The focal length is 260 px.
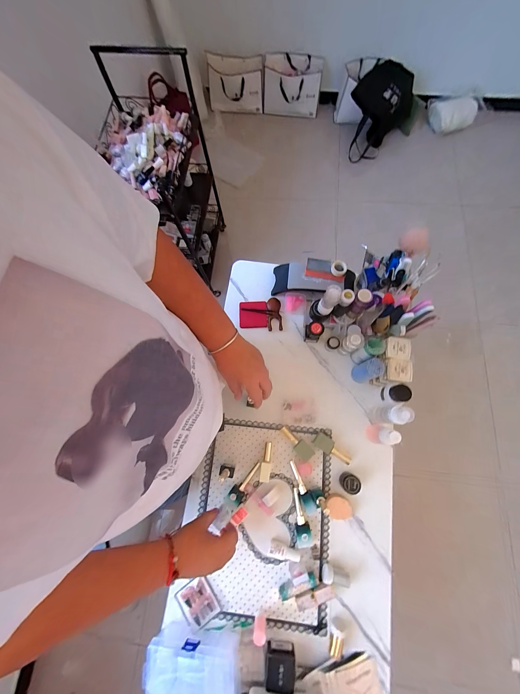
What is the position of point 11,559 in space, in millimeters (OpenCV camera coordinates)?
(-155, 132, 159)

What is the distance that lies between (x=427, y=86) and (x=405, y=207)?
789 millimetres

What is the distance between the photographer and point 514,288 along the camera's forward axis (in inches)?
60.33

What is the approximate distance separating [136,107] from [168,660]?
1.628m

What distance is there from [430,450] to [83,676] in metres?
1.872

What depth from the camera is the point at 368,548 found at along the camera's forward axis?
534mm

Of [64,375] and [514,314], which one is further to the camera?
[514,314]

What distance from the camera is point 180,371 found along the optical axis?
0.295 metres

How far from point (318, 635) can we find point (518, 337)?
194.8cm

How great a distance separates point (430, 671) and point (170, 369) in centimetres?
175.3

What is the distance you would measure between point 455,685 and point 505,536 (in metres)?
0.620

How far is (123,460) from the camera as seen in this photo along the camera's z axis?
228 millimetres

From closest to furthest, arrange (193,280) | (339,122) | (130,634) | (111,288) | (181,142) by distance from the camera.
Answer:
(111,288)
(193,280)
(181,142)
(130,634)
(339,122)

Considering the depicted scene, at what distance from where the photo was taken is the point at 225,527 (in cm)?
51.3

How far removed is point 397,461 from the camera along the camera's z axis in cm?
127.8

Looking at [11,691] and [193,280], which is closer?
[193,280]

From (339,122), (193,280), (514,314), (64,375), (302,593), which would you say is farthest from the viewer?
(339,122)

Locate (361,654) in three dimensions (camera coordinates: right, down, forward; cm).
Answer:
(19.3, 58.6, 48.6)

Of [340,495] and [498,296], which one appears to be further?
[498,296]

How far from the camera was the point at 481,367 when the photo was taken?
5.394 feet

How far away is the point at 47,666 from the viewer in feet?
3.644

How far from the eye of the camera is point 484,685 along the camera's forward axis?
3.345 feet

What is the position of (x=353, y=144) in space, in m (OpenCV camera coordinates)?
(0.620, -1.336, 1.685)
